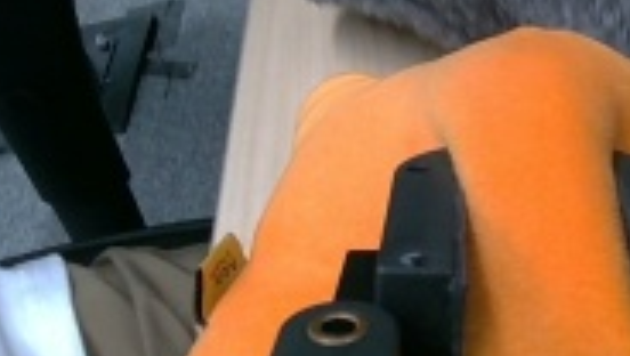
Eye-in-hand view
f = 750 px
Checking the surface at (268, 42) against the surface at (439, 155), the one with less depth is the surface at (439, 155).
Of the surface at (265, 56) and the surface at (8, 46), the more remote from the camera is the surface at (8, 46).
The offset in depth of the surface at (176, 203) relative to the surface at (344, 111) is 1.070 m.
The z-distance from the camera to the surface at (186, 104) is 1.343 m.
A string stretched from the surface at (265, 56) to the surface at (268, 42) would measure 0.008 m.
Taking depth into account, the surface at (439, 155) and the surface at (186, 104) are 1.273 m apart.
